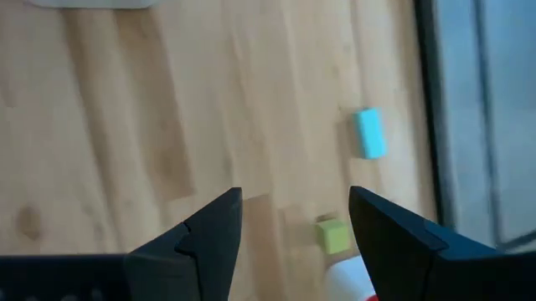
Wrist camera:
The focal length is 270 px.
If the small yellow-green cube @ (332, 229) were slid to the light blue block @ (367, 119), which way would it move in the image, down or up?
Up.
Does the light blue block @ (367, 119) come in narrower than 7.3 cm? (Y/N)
Y.
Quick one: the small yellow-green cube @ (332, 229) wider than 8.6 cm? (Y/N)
N.
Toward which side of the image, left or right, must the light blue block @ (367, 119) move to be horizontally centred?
Left.
